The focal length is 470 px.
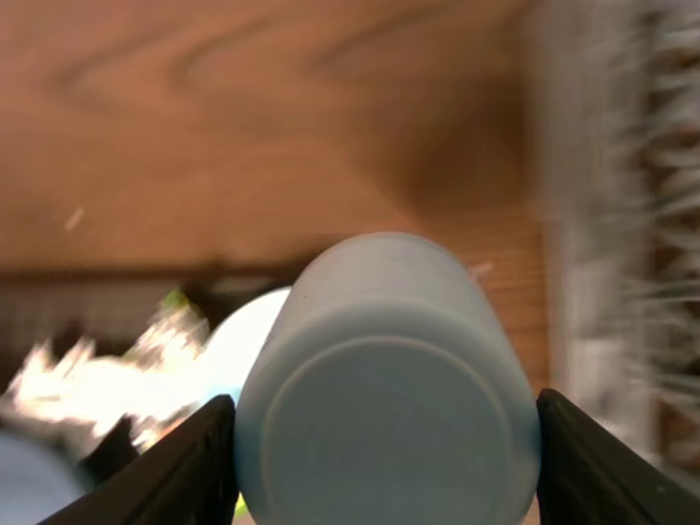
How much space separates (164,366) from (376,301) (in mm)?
266

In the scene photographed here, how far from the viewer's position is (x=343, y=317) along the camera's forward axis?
0.081 meters

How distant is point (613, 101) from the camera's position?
0.993 feet

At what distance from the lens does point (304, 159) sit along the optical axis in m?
0.338

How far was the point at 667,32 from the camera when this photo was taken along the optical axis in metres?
0.299

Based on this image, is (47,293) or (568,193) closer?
(568,193)

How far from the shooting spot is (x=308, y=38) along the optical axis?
34.8 cm

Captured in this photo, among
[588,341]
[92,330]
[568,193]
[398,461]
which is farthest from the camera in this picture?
[92,330]

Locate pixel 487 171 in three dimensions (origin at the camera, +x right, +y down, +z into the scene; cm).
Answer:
(9.6, -6.3, 32.4)

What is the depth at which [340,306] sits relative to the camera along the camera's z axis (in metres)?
0.083

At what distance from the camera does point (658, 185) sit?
29.8 cm

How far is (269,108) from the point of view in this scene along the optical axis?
0.345 m

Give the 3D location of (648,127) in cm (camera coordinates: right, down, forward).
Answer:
(19.7, -8.9, 30.1)

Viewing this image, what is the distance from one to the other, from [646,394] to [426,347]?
27.5 centimetres

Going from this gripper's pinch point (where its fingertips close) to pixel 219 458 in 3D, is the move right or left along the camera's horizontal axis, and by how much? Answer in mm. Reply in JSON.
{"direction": "left", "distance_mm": 29}

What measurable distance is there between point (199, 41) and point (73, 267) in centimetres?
18.9

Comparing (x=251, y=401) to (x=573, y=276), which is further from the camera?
(x=573, y=276)

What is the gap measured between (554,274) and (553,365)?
6.0cm

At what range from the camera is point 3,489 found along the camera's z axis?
32.8 cm

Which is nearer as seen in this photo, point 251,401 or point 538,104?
point 251,401

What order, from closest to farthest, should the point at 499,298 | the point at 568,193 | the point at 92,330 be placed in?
the point at 568,193 → the point at 499,298 → the point at 92,330

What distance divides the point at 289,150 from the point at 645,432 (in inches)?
11.68

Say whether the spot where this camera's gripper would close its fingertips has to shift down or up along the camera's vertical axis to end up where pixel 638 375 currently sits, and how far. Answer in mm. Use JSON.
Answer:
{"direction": "down", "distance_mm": 36}

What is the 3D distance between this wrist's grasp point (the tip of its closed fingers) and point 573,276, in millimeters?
210

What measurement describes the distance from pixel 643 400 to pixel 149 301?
33.0 centimetres

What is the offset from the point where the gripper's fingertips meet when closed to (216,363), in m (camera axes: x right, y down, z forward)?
(-0.082, 0.025, 0.188)

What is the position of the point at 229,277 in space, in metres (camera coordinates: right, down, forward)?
(-0.083, 0.011, 0.333)
